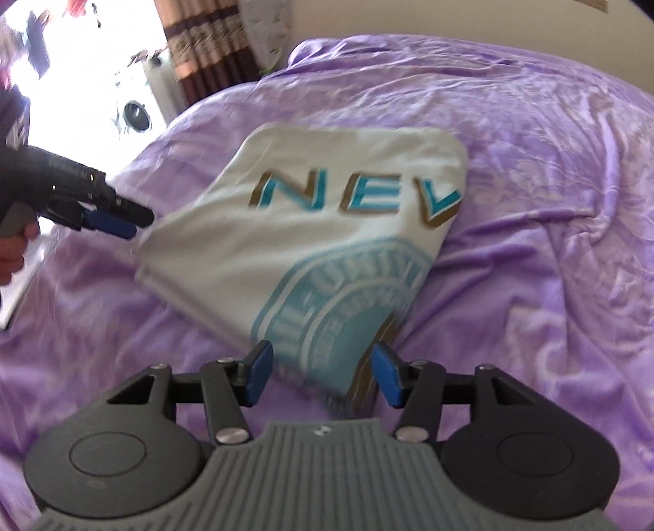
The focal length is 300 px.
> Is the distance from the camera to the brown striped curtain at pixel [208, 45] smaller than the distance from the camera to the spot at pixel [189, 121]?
no
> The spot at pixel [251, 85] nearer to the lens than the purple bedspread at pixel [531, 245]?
no
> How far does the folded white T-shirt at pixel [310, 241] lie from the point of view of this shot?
Around 23.8 centimeters.
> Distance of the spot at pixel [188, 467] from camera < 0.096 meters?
yes
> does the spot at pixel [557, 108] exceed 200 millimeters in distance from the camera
yes
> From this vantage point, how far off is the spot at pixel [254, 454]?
It's 5.0 centimeters away.
